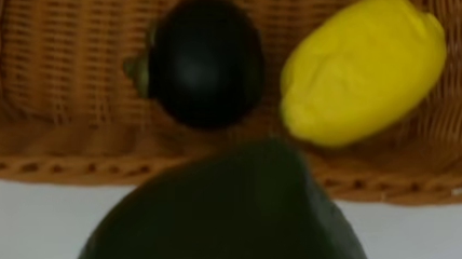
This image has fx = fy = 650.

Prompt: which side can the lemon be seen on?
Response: right

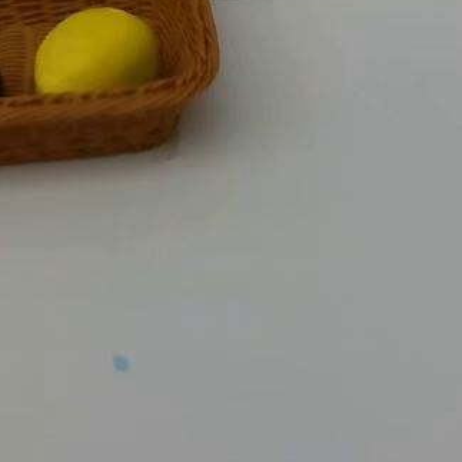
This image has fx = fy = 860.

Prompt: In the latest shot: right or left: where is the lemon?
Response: left

